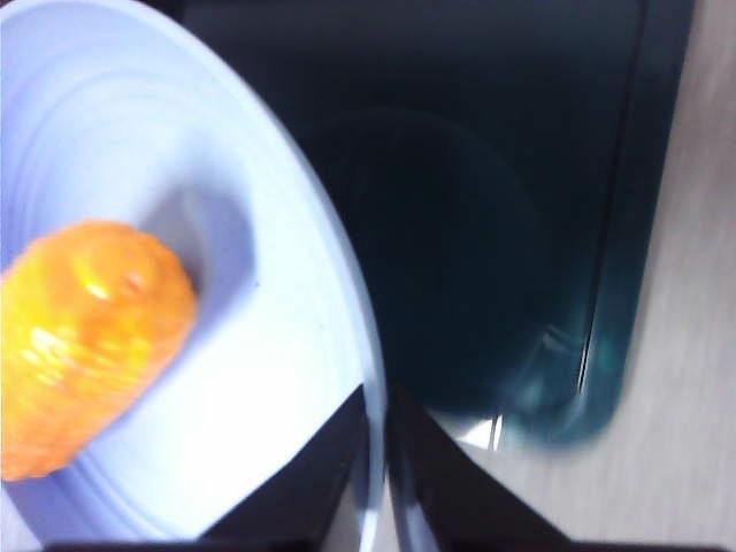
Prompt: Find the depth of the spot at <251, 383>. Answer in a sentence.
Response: From the viewpoint of this photo, the spot at <251, 383> is 14.6 centimetres away.

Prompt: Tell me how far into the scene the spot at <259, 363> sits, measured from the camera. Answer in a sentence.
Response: The spot at <259, 363> is at a depth of 14.2 centimetres.

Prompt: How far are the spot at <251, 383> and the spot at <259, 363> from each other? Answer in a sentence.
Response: The real-world distance between the spot at <251, 383> and the spot at <259, 363> is approximately 0.8 centimetres.

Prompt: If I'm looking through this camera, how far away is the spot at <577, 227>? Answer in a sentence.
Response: The scene depth at the spot at <577, 227> is 16.8 centimetres.

